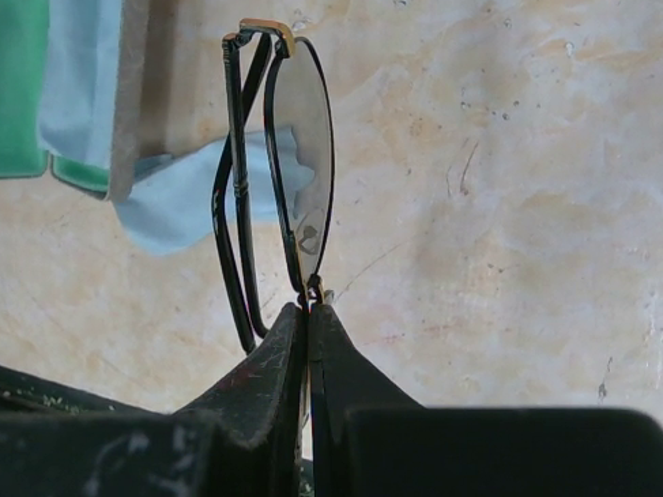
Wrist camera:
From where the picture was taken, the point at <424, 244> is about 285 millimetres away.
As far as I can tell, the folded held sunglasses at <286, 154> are 119 millimetres from the camera.
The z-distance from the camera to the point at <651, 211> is 237 millimetres.
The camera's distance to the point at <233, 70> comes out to 121 millimetres.
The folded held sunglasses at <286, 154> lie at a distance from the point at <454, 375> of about 210 millimetres.
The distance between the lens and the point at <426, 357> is 297 millimetres.
